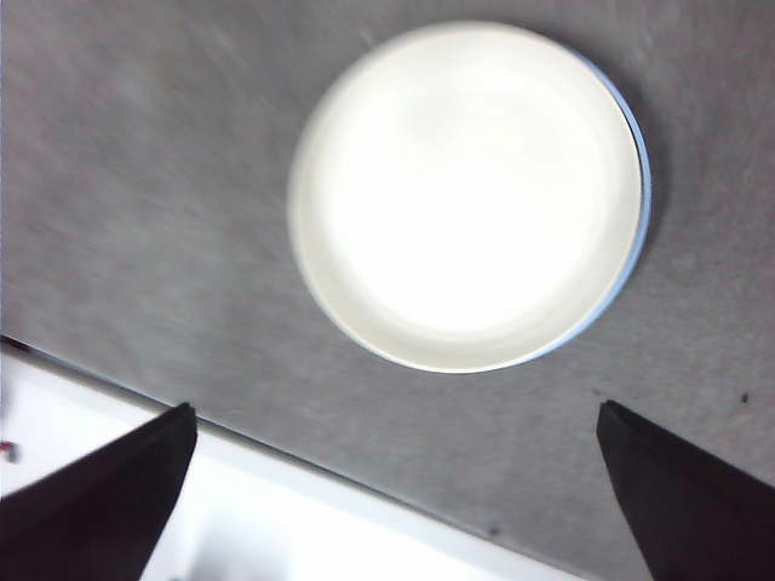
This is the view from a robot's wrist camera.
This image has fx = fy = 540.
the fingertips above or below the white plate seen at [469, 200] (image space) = below
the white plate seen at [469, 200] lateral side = right
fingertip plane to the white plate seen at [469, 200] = 23.6 centimeters
